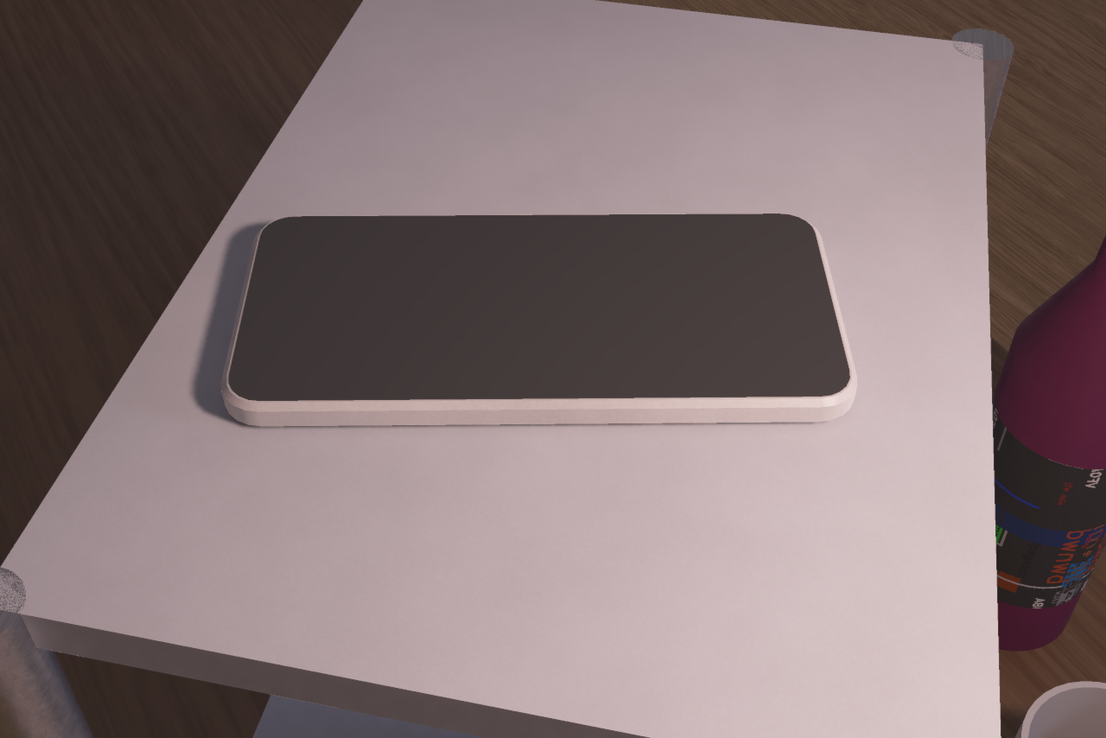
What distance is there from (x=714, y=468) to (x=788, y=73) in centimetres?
17.3

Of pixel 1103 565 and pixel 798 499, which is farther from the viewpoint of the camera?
pixel 1103 565

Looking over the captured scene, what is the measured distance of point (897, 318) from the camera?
1.123 feet

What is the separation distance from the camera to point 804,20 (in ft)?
9.019

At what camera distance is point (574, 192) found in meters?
0.380

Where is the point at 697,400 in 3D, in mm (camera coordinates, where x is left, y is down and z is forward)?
(-34, 7, 310)

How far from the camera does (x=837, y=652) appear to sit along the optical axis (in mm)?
270

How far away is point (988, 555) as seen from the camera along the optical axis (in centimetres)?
28.8

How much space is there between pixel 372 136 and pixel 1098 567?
1.807ft

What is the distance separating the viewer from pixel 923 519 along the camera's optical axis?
0.967 feet

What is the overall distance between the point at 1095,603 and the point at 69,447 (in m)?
0.618

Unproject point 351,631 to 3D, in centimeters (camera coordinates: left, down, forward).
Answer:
(4.2, 5.4, 27.3)

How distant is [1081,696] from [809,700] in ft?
1.246

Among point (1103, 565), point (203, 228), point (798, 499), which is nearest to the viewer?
point (798, 499)

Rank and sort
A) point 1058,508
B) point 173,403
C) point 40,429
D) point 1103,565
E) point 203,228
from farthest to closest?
point 203,228 → point 40,429 → point 1103,565 → point 1058,508 → point 173,403

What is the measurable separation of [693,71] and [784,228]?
0.306 ft

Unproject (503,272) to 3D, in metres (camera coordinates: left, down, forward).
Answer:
(0.013, -0.025, 0.342)

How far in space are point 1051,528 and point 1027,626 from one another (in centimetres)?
8.2

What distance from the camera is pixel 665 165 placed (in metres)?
0.389

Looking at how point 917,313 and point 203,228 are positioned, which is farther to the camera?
point 203,228

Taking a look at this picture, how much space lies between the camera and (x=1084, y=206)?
2.303 meters

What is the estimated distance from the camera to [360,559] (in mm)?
286

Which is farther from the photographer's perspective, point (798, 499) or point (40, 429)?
point (40, 429)
